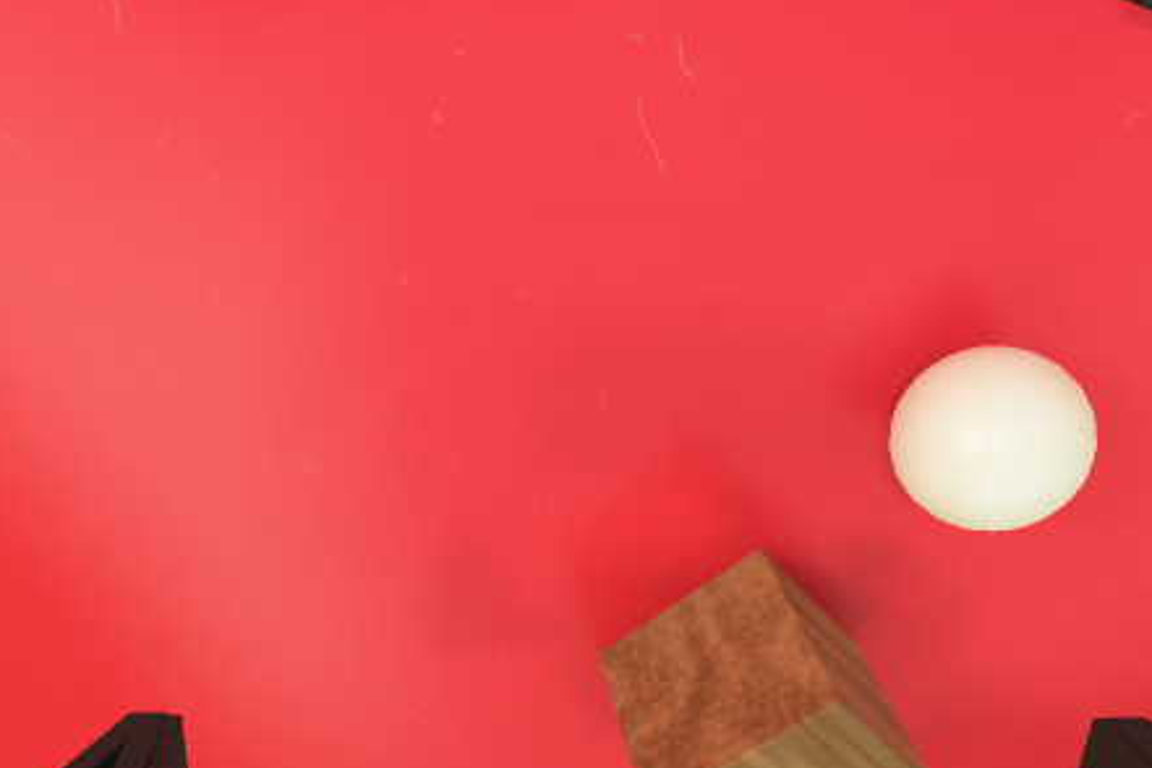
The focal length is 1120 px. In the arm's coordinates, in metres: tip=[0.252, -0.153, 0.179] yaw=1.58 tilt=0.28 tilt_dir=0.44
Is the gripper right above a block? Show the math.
Block: pixel (761, 724)
Spot straight below the gripper: (451, 188)
Gap right in the picture ~ 0.066 m
Gap up in the picture ~ -0.111 m
Picture right, in the arm's axes = (cos(yaw), sin(yaw)) = (cos(1.58), sin(1.58)) = (-0.009, 1.000)
Picture up, in the arm's axes = (-sin(yaw), cos(yaw)) = (-1.000, -0.009)
Move = gap right * picture right + gap up * picture up = 0.066 * (-0.009, 1.000) + (-0.111) * (-1.000, -0.009) = (0.110, 0.067) m
Target = tip + move = (0.252, -0.153) + (0.110, 0.067) = (0.362, -0.086) m
Distance to move = sqrt(0.110**2 + 0.067**2) = 0.129 m
Lined up (within 0.02 m)? 0.129 >= 0.02, so no
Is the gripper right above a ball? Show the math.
Ball: pixel (993, 437)
Spot straight below the gripper: (451, 188)
Gap right in the picture ~ 0.106 m
Gap up in the picture ~ -0.044 m
Picture right, in the arm's axes = (cos(yaw), sin(yaw)) = (cos(1.58), sin(1.58)) = (-0.009, 1.000)
Picture up, in the arm's axes = (-sin(yaw), cos(yaw)) = (-1.000, -0.009)
Move = gap right * picture right + gap up * picture up = 0.106 * (-0.009, 1.000) + (-0.044) * (-1.000, -0.009) = (0.043, 0.106) m
Target = tip + move = (0.252, -0.153) + (0.043, 0.106) = (0.295, -0.047) m
Distance to move = sqrt(0.043**2 + 0.106**2) = 0.114 m
Lined up (within 0.02 m)? 0.114 >= 0.02, so no
